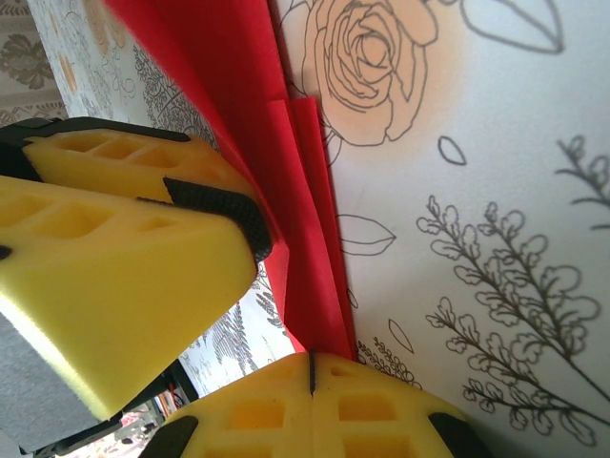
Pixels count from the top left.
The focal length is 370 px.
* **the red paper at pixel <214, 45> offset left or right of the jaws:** left: 20 mm
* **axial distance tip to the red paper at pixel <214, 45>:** 15 mm
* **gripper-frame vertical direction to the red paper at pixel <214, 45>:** up
